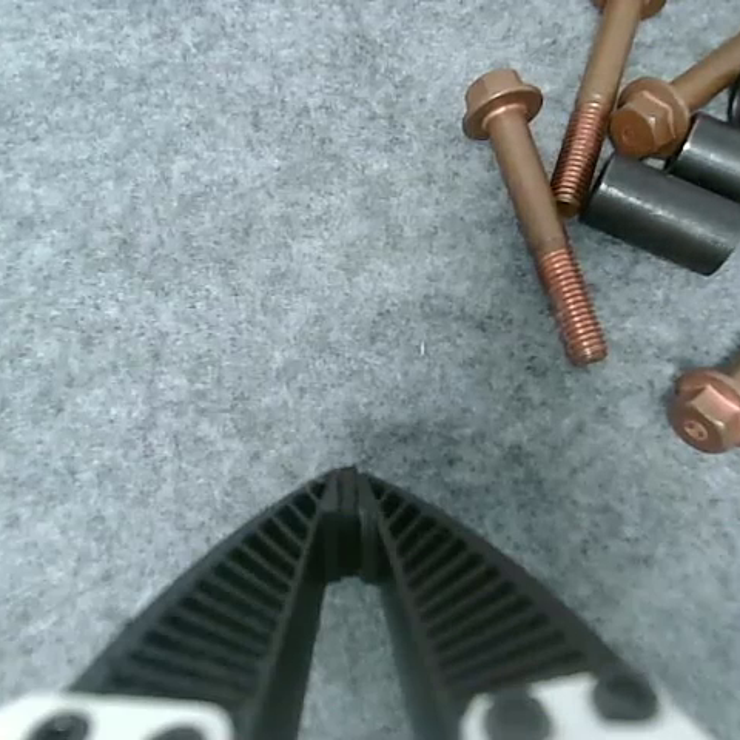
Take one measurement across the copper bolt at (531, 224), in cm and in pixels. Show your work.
True size ≈ 6.9 cm
Edges: (492, 71), (561, 338)
Size in the image = √((561 - 492)² + (338 - 71)²) = 276 px
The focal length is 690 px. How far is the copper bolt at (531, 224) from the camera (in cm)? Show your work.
Distance from the camera = focal length · true size / size in the image = 690 · 6.9 / 276 = 17.2 cm
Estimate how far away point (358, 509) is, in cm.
12.0
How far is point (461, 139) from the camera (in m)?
0.184
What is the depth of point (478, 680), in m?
0.081
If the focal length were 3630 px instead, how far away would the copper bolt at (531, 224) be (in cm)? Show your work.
Distance from the camera = focal length · true size / size in the image = 3630 · 6.9 / 276 = 90.8 cm
